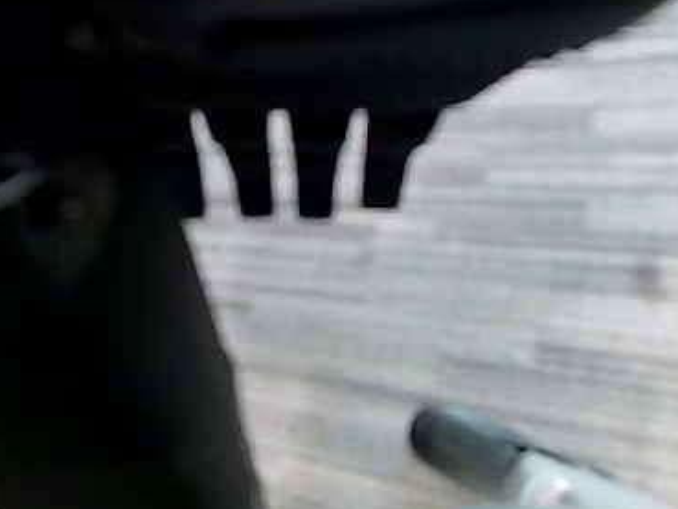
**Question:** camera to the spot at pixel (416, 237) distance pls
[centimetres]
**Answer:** 61.1

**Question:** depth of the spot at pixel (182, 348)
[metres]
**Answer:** 0.077

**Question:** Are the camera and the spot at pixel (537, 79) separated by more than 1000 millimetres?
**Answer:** no

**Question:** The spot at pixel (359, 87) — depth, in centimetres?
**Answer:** 6.4

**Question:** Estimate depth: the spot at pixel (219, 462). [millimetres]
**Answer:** 86

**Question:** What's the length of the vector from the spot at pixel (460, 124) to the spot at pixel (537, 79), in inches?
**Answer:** 3.7

